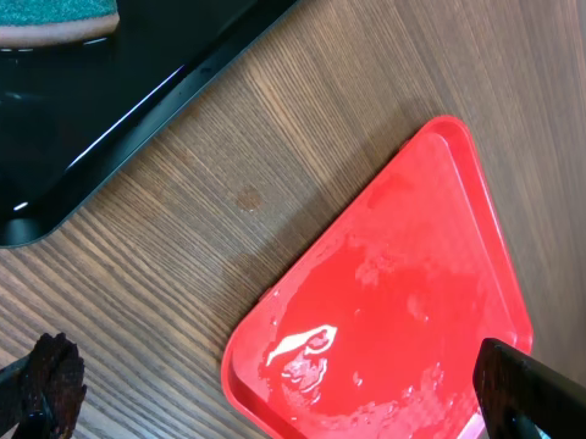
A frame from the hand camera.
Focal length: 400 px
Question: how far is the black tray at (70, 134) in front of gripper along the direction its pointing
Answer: 5.0 in

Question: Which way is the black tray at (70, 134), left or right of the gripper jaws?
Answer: Left

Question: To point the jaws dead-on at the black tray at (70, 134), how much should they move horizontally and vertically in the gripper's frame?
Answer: 4.2 in left; 0.9 in up

